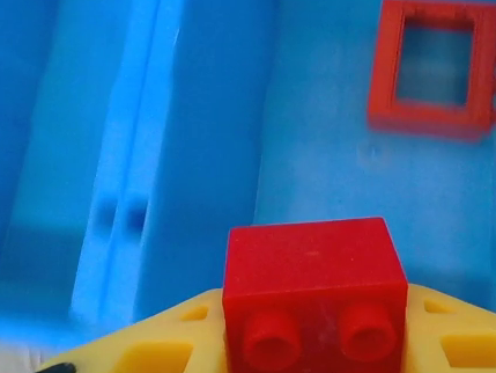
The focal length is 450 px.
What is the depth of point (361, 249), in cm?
8.0
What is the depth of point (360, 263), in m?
0.076
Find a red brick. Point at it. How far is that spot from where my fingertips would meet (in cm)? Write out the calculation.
Where the fingertips would meet: pixel (315, 311), depth ≈ 9.3 cm
Red brick: pixel (315, 285), depth ≈ 7.1 cm
Forward = object depth - fingertip depth = 7.1 - 9.3 = -2.2 cm
Right of the fingertips ≈ 0.0 cm
Down from the fingertips ≈ -1.3 cm
Straight-line distance = √(forward² + right² + down²) = √((-2.2)² + 0.0² + (-1.3)²) = 2.6 cm
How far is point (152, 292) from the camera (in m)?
0.147
